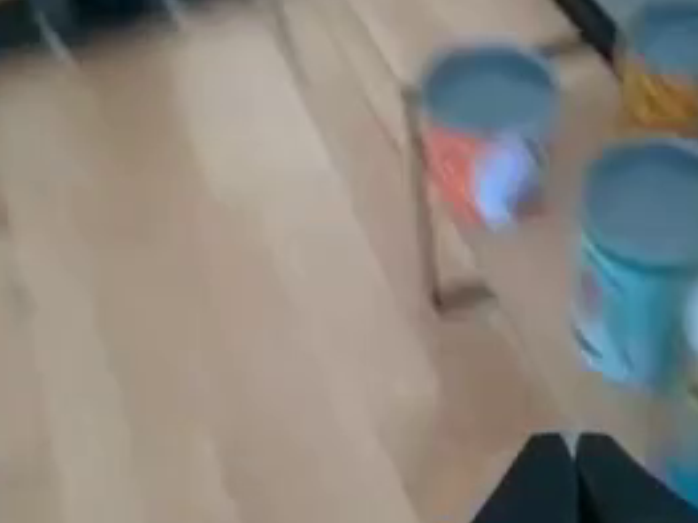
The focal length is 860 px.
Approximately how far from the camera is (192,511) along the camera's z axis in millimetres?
504

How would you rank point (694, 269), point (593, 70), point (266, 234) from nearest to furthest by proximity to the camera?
point (694, 269), point (266, 234), point (593, 70)

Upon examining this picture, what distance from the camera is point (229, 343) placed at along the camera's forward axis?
577mm

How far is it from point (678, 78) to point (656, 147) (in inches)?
3.18

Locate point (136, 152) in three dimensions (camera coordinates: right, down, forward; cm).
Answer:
(-16.2, -8.3, 71.1)

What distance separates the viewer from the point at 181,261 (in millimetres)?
631

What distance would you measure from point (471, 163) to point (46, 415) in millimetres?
333

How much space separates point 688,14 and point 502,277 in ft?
0.686

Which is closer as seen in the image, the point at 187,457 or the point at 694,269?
the point at 694,269

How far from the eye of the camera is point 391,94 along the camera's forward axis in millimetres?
712

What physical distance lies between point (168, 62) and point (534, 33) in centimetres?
31.5

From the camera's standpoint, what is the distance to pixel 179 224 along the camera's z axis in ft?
2.148

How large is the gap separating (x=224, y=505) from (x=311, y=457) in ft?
0.186

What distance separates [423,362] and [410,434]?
5.2cm

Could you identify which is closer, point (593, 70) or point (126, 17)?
point (593, 70)

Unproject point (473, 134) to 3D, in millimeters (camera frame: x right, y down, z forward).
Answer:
(55, -55, 374)

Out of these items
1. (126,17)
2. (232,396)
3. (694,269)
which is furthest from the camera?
(126,17)

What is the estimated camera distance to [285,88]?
73.6 cm

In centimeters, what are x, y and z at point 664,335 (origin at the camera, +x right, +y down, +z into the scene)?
(12.1, 2.8, 31.4)

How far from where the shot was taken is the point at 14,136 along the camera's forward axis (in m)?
0.746

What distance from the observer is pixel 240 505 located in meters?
0.501

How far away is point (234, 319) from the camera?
588 millimetres

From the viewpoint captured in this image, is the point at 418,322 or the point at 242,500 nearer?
the point at 242,500
